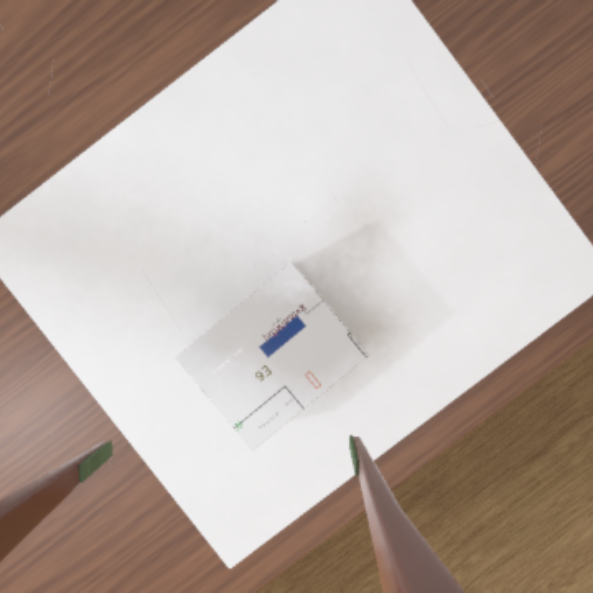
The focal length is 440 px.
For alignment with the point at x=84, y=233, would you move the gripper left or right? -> left
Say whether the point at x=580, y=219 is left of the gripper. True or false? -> false
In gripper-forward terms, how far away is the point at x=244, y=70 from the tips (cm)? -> around 24.7 cm
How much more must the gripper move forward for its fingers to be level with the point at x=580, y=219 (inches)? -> around 9.6 in
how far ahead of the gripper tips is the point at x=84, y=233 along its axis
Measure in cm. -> around 24.5 cm
